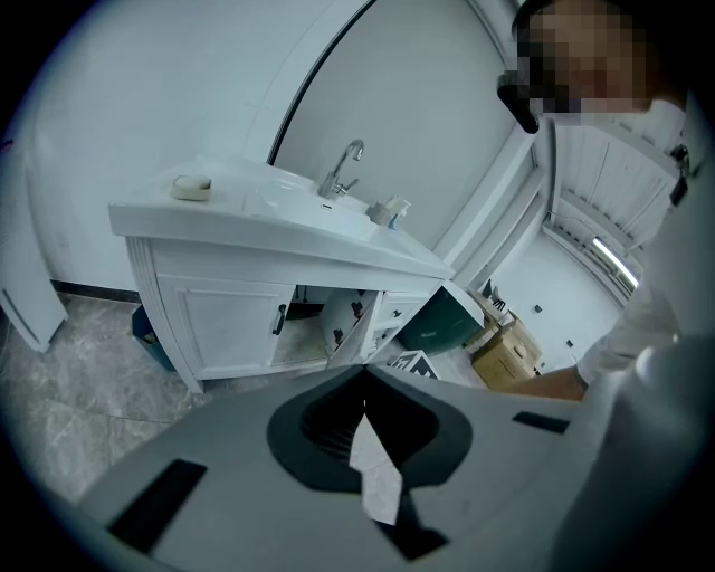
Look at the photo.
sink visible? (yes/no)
Yes
